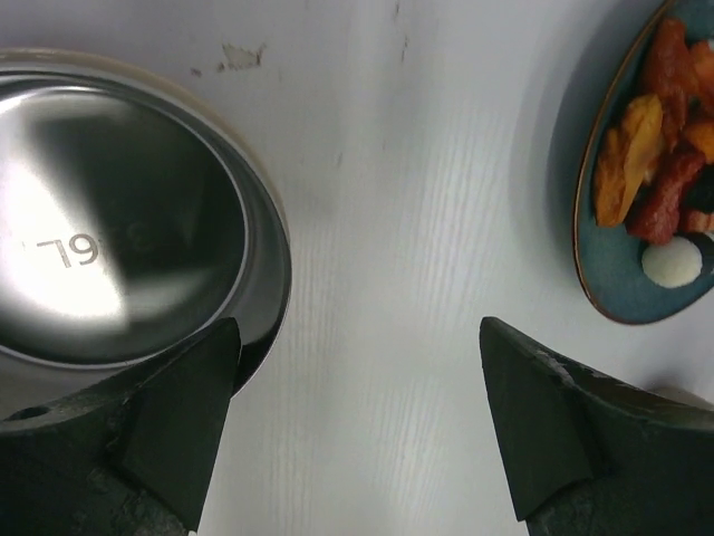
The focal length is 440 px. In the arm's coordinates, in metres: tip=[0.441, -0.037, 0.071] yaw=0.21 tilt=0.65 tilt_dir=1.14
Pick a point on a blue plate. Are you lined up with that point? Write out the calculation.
Blue plate: pixel (616, 284)
Where the gripper would land, going straight down: (307, 269)
Error right in the image: about 0.195 m
Error up in the image: about -0.038 m
Image right, in the arm's axes = (cos(yaw), sin(yaw)) = (cos(0.21), sin(0.21)) = (0.978, 0.208)
Image up, in the arm's axes = (-sin(yaw), cos(yaw)) = (-0.208, 0.978)
Move = error right * image right + error up * image up = 0.195 * (0.978, 0.208) + (-0.038) * (-0.208, 0.978) = (0.199, 0.003) m
Target = tip + move = (0.441, -0.037) + (0.199, 0.003) = (0.640, -0.034) m
Distance to move = sqrt(0.199^2 + 0.003^2) = 0.199 m
Lined up (within 0.02 m)? 0.199 >= 0.02, so no
